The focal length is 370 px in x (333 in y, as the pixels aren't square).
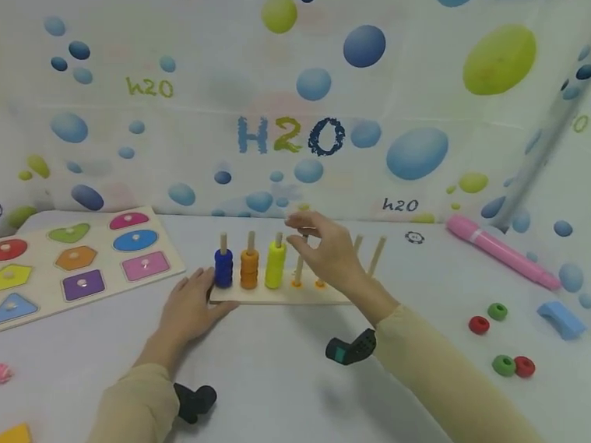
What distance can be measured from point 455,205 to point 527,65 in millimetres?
329

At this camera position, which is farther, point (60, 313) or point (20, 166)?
point (20, 166)

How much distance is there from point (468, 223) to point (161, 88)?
674mm

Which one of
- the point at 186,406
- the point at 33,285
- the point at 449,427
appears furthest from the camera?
the point at 33,285

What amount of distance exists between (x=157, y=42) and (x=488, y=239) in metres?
0.743

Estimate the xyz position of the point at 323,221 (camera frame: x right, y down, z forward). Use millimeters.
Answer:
(37, -1, 497)

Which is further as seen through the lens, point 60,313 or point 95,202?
point 95,202

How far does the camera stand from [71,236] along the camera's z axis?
68.1 centimetres

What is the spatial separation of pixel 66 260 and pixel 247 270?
0.314 metres

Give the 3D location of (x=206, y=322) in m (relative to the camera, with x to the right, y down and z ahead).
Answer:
(-0.129, 0.161, 0.550)

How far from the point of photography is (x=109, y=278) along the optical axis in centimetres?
61.7

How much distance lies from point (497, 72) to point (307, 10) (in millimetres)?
348

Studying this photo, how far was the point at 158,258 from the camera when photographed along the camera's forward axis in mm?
665

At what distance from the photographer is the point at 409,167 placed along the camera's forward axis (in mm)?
748

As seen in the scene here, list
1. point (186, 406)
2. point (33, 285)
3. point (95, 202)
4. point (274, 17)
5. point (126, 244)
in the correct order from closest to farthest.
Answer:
point (186, 406) < point (274, 17) < point (33, 285) < point (126, 244) < point (95, 202)

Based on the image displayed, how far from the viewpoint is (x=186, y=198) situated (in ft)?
2.529

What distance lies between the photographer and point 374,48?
58.4cm

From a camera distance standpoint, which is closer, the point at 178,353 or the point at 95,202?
the point at 178,353

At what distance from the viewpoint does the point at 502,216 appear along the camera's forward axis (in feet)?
2.826

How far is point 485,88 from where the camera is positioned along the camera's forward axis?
64.6cm

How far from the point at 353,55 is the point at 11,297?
2.211 feet

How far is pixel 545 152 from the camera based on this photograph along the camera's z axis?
0.749 metres

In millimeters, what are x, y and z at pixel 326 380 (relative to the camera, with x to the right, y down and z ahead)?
(42, 240, 528)
